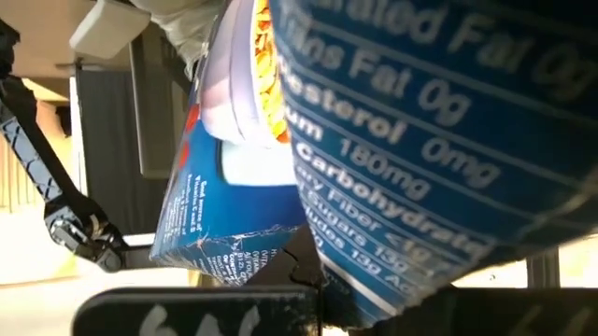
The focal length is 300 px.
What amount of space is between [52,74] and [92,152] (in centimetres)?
86.0

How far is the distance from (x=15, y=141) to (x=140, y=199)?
1.94m

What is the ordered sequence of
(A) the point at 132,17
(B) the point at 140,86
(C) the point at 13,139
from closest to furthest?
(C) the point at 13,139
(A) the point at 132,17
(B) the point at 140,86

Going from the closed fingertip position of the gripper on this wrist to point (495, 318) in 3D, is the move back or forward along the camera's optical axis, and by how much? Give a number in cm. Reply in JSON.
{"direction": "back", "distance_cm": 7.4}

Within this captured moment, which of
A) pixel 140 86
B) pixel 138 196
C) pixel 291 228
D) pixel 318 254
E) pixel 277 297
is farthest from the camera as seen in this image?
pixel 138 196

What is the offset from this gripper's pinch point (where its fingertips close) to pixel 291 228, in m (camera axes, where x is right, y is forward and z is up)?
(-0.014, 0.004, -0.002)

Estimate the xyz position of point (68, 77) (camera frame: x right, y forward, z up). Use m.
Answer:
(-2.104, 2.702, 0.840)

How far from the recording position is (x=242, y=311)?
0.04m

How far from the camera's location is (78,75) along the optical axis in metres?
2.59

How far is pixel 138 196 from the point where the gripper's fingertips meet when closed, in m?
2.51

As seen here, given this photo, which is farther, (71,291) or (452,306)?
(71,291)

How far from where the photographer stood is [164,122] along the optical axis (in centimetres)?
94.8

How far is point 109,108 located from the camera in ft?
8.10

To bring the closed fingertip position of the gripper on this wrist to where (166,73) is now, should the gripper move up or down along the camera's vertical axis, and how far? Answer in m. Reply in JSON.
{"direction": "up", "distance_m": 0.323}

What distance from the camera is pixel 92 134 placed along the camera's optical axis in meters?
2.47

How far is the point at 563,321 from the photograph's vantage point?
0.04 metres

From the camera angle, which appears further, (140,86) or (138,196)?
(138,196)

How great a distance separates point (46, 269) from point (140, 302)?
11.233 feet

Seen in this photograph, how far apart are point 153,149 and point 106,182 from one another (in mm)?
1789

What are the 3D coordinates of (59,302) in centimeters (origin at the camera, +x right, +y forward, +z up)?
(-202.6, 250.2, -110.5)

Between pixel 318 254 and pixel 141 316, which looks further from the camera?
pixel 318 254

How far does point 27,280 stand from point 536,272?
3535mm

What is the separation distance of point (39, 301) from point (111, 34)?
292.9cm

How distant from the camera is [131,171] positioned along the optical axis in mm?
2323

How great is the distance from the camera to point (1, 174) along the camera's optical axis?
9.050 feet

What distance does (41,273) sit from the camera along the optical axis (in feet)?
8.40

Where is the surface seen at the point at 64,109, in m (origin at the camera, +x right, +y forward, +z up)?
(-2.335, 2.939, 0.602)
